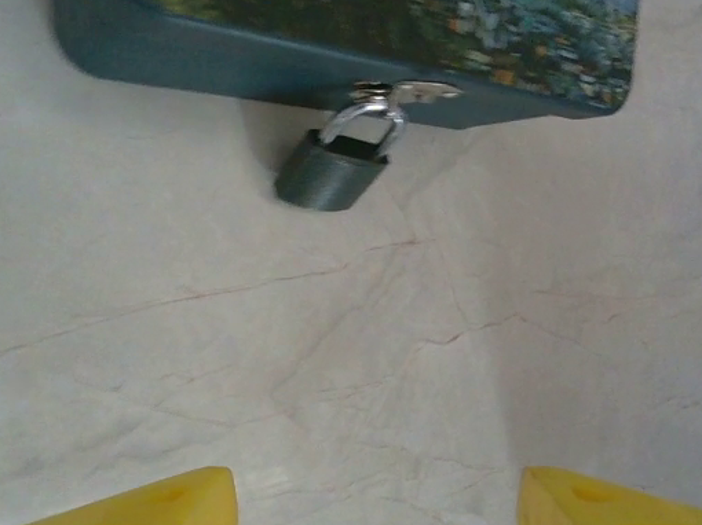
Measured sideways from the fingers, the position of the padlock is 1.4 centimetres left.
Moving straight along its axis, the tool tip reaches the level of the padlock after 11.1 centimetres.
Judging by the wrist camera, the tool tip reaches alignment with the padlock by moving up.
